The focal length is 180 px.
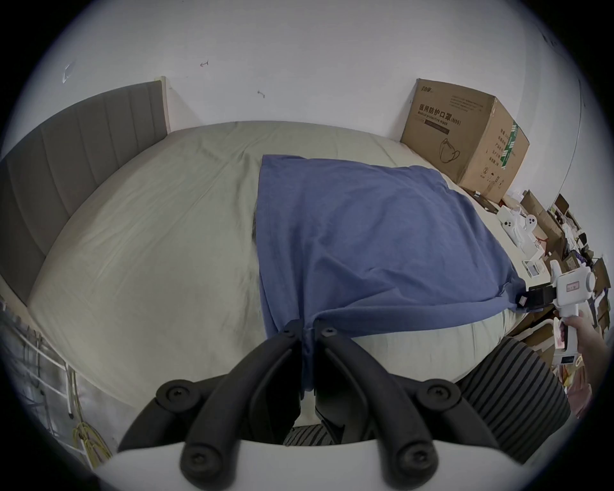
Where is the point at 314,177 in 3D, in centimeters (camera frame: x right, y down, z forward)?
(1.4, -14.2, 35.8)

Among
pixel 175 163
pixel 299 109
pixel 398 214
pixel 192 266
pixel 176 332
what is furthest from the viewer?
pixel 299 109

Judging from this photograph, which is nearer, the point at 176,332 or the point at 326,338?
the point at 326,338

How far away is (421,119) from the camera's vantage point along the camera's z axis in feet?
2.531

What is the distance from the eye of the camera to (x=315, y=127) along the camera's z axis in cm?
81.5

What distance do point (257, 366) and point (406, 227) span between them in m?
0.309

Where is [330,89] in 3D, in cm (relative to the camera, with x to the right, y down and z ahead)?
(13.2, -88.2, 77.1)

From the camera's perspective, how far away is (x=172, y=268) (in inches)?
7.52

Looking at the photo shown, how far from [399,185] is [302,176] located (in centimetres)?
23.7

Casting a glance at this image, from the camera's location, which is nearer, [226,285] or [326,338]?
[326,338]

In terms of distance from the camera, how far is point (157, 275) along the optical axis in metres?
0.180

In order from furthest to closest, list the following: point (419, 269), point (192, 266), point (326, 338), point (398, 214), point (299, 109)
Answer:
point (299, 109), point (398, 214), point (419, 269), point (192, 266), point (326, 338)

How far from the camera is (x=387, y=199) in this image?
0.339 metres

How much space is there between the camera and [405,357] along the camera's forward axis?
0.153 metres

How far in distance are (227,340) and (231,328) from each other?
14mm

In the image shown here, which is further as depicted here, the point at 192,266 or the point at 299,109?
the point at 299,109

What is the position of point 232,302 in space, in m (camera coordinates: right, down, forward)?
(-0.079, 0.059, 0.176)

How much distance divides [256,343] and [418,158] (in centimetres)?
100.6

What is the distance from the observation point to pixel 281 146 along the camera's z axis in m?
0.516

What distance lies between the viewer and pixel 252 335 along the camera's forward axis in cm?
15.7

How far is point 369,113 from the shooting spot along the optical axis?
88.5 centimetres

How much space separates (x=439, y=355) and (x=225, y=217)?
0.353 metres

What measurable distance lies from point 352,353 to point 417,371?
0.493 ft
